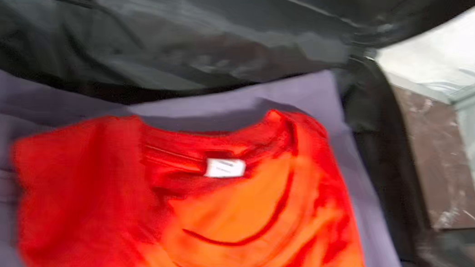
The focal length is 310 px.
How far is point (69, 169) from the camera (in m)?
0.152
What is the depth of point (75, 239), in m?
0.149
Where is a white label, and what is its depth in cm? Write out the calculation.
Position in the image: (221, 168)
Edge pixels: (206, 167), (245, 169)
Span in the image = √((245 - 206)² + (169 - 167)²) = 39 px
Actual span ≈ 3.0 cm
Depth = focal length × actual span / span in the image = 310 × 3.0 / 39 = 23.8 cm
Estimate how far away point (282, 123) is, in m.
0.281
